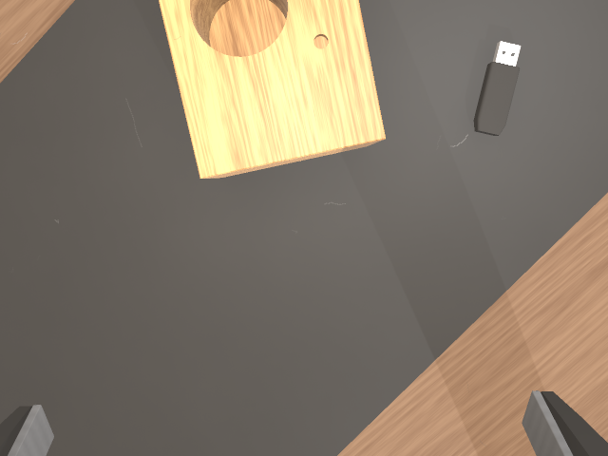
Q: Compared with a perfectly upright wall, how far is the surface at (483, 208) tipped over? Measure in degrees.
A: 90°
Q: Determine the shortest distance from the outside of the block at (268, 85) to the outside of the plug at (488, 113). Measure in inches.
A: 2.4 inches
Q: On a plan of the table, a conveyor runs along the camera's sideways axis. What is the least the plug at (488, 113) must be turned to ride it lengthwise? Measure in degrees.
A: 78°
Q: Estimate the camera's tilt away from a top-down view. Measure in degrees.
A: 6°
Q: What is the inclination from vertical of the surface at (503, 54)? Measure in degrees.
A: 90°
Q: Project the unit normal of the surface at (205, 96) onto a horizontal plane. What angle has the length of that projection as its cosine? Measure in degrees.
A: 90°
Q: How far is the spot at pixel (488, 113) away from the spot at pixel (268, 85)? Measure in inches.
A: 5.2 inches
